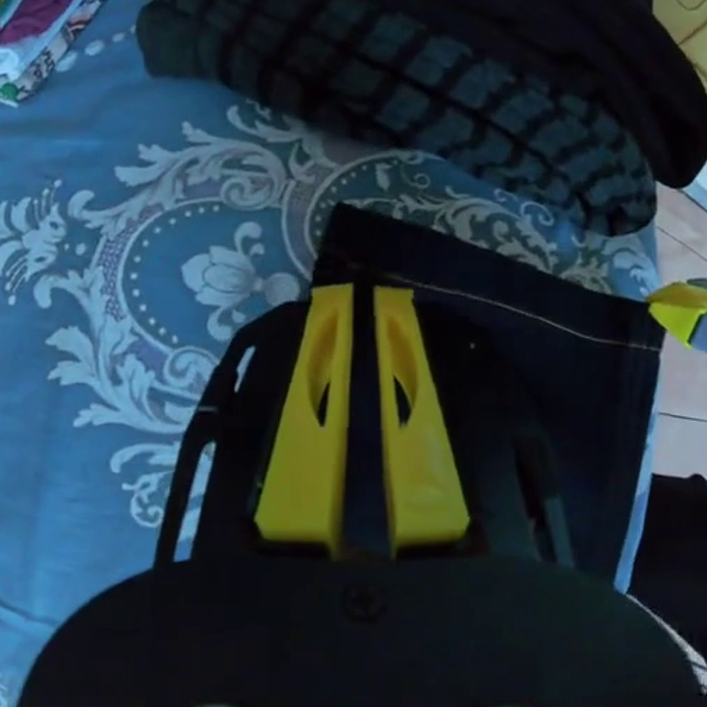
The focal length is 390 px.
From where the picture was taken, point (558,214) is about 365 mm away.
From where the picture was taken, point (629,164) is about 279 mm away.
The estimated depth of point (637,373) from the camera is 357 mm.
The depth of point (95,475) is 257 mm.
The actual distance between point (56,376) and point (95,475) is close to 81 mm.
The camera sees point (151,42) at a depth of 243 mm.
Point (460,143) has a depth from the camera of 284 mm.
